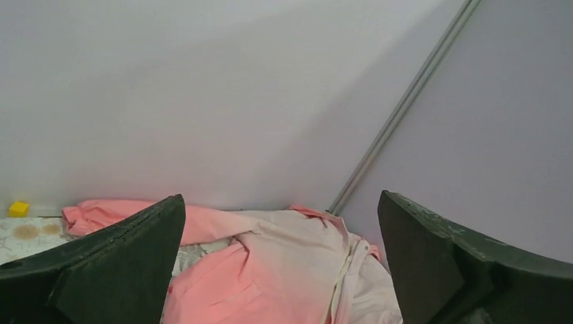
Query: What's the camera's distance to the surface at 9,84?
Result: 54.7 centimetres
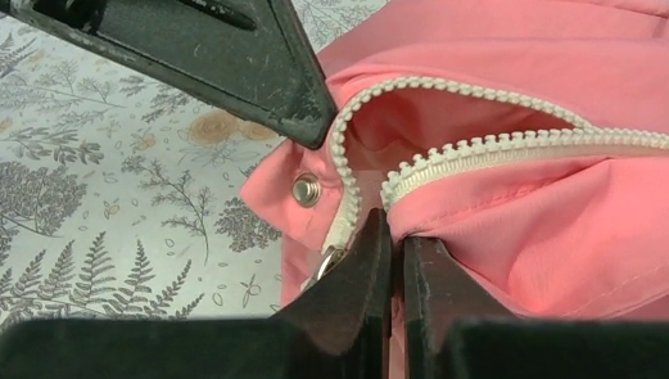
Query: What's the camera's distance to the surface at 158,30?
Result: 15.5 centimetres
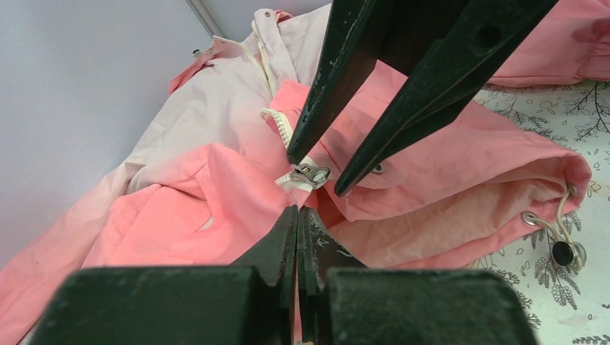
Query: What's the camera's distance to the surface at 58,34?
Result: 54.1 centimetres
